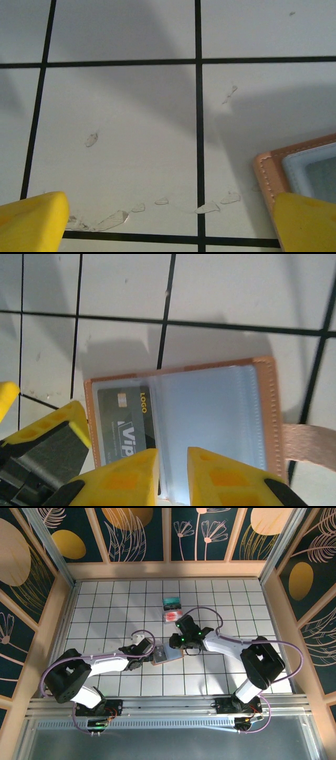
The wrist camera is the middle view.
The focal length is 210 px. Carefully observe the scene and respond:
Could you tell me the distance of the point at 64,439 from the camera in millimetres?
145

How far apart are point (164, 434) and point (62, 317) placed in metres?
0.160

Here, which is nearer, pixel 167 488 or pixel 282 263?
pixel 282 263

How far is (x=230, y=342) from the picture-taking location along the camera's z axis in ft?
0.441

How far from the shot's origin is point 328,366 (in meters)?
0.111

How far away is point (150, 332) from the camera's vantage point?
16.3cm

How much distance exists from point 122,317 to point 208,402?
10.2 cm

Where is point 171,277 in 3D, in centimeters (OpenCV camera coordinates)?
(0.3, -7.7, 15.1)

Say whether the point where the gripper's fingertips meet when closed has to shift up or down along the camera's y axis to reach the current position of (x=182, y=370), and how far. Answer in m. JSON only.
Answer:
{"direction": "up", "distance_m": 0.043}

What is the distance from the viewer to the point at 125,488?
0.061 m

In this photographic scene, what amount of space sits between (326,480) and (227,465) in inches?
3.29

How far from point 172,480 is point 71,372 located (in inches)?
5.64

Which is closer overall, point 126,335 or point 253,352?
point 253,352

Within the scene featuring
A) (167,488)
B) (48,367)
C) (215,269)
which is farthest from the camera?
(48,367)

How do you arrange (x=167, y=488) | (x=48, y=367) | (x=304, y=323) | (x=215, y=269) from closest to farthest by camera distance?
(x=304, y=323), (x=215, y=269), (x=167, y=488), (x=48, y=367)

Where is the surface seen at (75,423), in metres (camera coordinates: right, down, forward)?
(-0.068, 0.030, 0.153)

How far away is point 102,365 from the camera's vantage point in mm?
190

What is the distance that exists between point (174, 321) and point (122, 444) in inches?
4.30

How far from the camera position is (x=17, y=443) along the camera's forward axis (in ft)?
0.420

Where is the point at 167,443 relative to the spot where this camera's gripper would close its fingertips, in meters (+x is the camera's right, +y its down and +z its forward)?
(-0.003, 0.011, 0.060)

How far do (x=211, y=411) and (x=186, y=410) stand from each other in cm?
1.8

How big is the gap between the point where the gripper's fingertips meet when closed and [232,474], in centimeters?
3.1

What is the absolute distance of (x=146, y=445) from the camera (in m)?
0.162

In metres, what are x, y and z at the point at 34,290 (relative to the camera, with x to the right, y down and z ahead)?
(-0.151, -0.103, 0.232)

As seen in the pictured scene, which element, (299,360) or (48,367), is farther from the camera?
(48,367)

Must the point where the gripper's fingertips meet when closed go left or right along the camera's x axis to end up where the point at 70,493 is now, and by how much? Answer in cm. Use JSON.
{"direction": "left", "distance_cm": 2.9}

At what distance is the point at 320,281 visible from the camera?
0.110m
